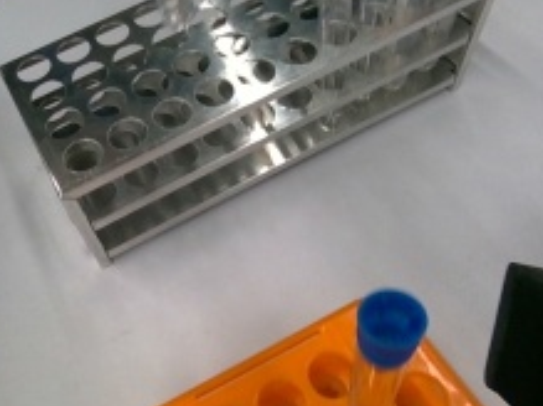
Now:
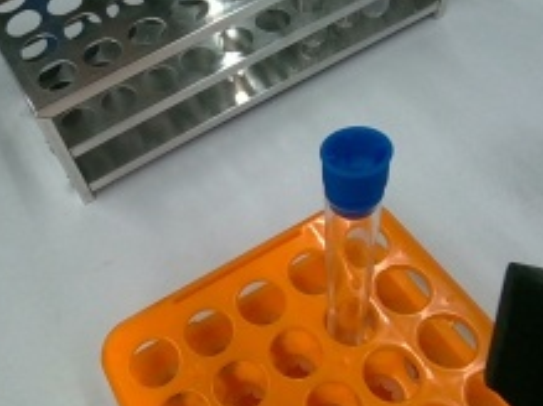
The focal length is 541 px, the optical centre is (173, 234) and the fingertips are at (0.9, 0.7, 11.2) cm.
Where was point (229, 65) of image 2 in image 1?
[251, 142]
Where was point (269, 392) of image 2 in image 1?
out of view
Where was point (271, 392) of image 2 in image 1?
out of view
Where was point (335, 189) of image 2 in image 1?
[371, 351]
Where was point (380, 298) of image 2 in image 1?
out of view
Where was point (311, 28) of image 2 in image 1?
[332, 106]
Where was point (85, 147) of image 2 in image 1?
[106, 221]
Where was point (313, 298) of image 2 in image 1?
[333, 402]
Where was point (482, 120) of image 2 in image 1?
[495, 201]
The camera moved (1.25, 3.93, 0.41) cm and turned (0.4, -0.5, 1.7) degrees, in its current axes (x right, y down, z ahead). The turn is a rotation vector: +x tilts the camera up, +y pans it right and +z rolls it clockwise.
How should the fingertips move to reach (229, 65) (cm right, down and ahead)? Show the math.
In image 1: (251, 142)
Lens distortion: small
With the camera's turn undone = (251, 142) rotated by (-0.4, 0.5, -1.7) degrees = (253, 143)
Disparity in y = 143 - 65 = 78 px
Pixels from centre = 143 - 234 = -91 px
Depth = (focal length * move down - pixels from centre * move ahead) / disparity = (541 * 3.93 - (-91) * 0.41) / 78 = (2126.13 - (-37.31)) / 78 = 2163.44 / 78 = 27.7 cm
Right of the camera = (x - centre x) * depth / focal length = (229 - 173) * 27.7 / 541 = 2.9 cm
Down from the camera = (y - centre y) * depth / focal length = (65 - 234) * 27.7 / 541 = -8.7 cm
From the fingertips = (right, down, depth) - fingertips = (2.9, -8.7, 27.7) - (0.9, 0.7, 11.2) = (2.0, -9.4, 16.5) cm
If I closed now, would that point be between the fingertips? no
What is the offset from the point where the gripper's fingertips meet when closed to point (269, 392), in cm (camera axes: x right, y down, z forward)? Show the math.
In image 1: out of view, so can't triangulate
Estimated depth ≈ 18.2 cm
Right of the camera = (x - centre x) * depth / focal length = (269 - 173) * 18.2 / 541 = 3.2 cm
Down from the camera = (y - centre y) * depth / focal length = (392 - 234) * 18.2 / 541 = 5.3 cm
From the fingertips = (right, down, depth) - fingertips = (3.2, 5.3, 18.2) - (0.9, 0.7, 11.2) = (2.3, 4.6, 7.0) cm
If I closed now, would that point be between the fingertips? no
